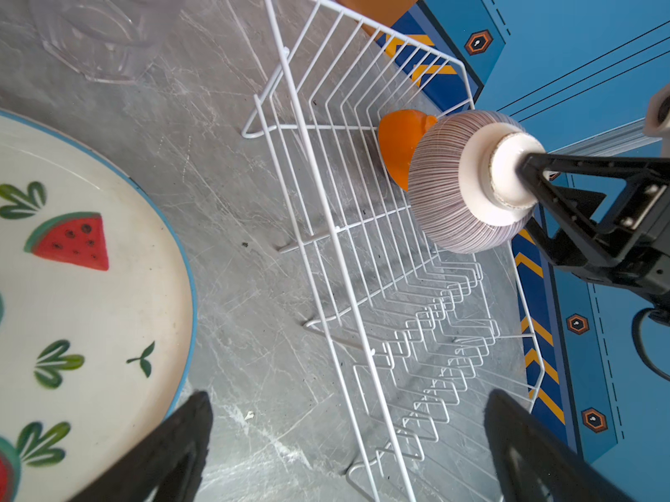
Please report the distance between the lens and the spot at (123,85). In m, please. Around 0.226 metres
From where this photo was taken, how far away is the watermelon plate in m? Around 0.165 metres
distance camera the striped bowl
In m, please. Around 0.207 metres
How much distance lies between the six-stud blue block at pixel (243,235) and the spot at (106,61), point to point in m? No six-stud blue block in view, so I can't say.
